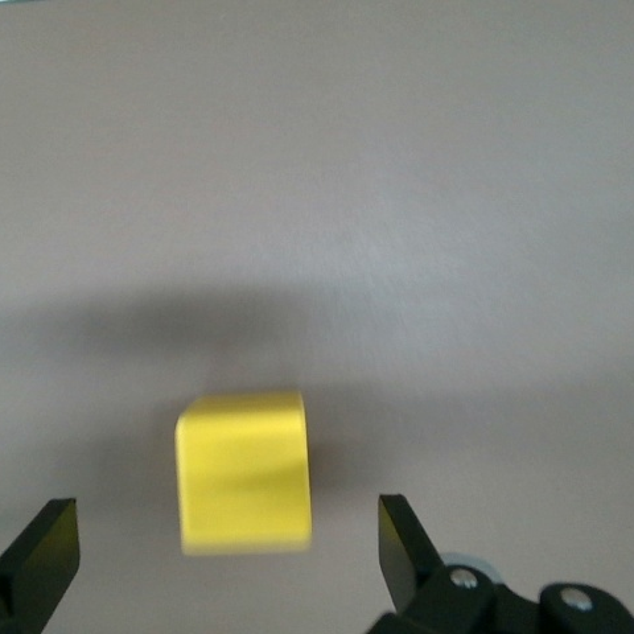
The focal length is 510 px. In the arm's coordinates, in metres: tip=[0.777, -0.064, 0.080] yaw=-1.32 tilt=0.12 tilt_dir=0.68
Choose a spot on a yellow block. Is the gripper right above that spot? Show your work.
Yellow block: at (243, 469)
Where the gripper would land: (237, 474)
Error right in the picture ≈ 0.002 m
Error up in the picture ≈ 0.003 m
Picture right, in the arm's axes = (cos(yaw), sin(yaw)) = (cos(-1.32), sin(-1.32)) = (0.248, -0.969)
Picture up, in the arm's axes = (-sin(yaw), cos(yaw)) = (0.969, 0.248)
Move = error right * picture right + error up * picture up = 0.002 * (0.248, -0.969) + 0.003 * (0.969, 0.248) = (0.003, -0.001) m
New position = tip + move = (0.777, -0.064) + (0.003, -0.001) = (0.780, -0.065) m
Distance to move = sqrt(0.003^2 + (-0.001)^2) = 0.003 m
Lined up (within 0.02 m)? 0.003 < 0.02, so yes
